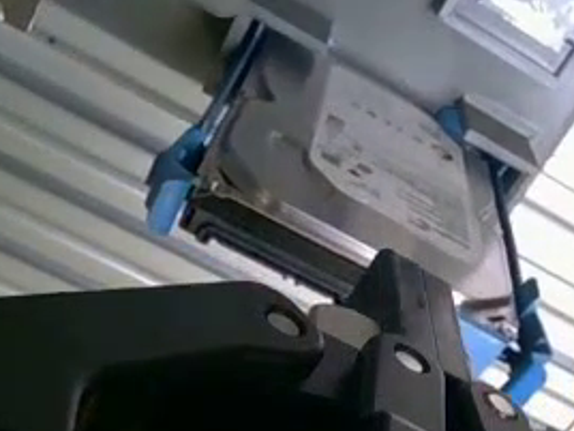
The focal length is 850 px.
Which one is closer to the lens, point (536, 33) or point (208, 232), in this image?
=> point (208, 232)
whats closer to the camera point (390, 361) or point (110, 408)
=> point (110, 408)
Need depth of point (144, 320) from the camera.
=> 9.8 centimetres
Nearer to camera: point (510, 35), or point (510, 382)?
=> point (510, 382)
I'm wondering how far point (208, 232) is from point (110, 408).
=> 13.5 centimetres
